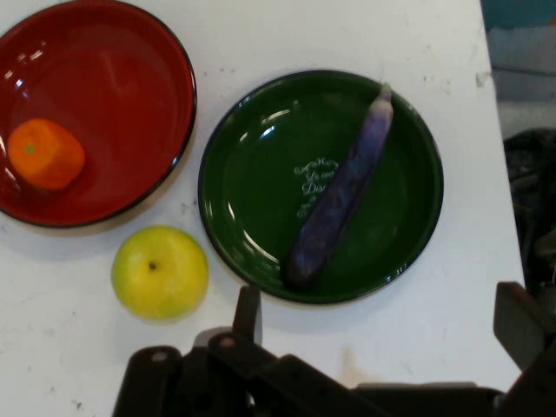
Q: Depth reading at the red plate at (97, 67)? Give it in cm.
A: 56.9 centimeters
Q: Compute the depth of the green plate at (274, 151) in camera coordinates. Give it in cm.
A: 52.7 centimeters
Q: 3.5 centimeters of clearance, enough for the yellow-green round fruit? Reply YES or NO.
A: NO
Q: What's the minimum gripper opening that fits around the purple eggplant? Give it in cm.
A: 3.0 centimeters
